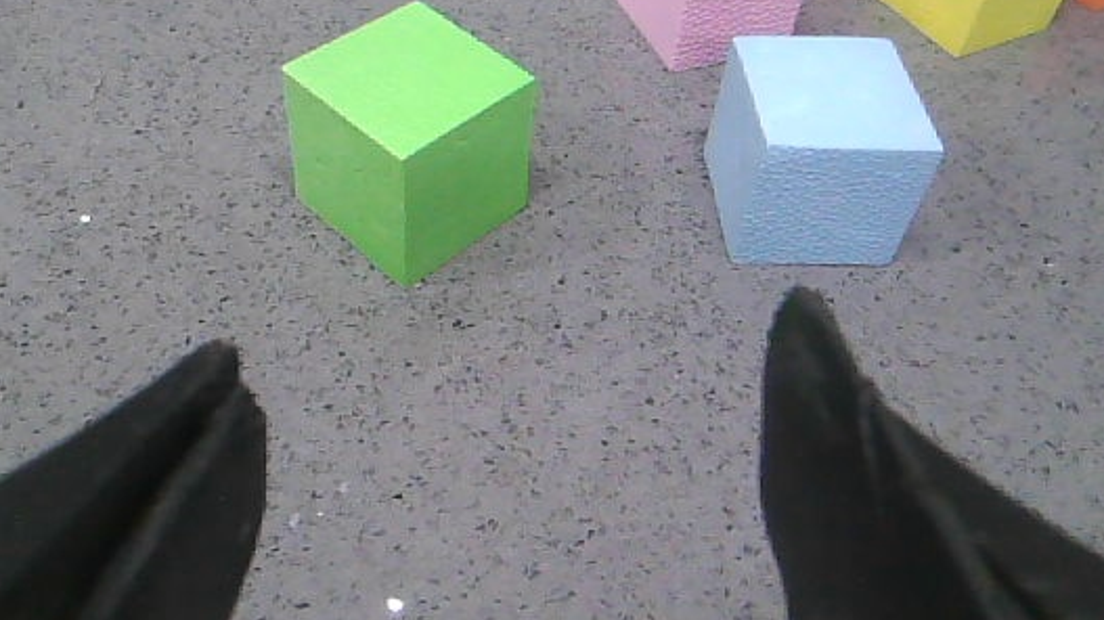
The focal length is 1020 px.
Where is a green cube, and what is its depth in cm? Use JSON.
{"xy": [411, 135], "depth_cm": 31.6}
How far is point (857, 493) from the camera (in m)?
0.093
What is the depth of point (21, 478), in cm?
7.9
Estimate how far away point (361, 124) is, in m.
0.318
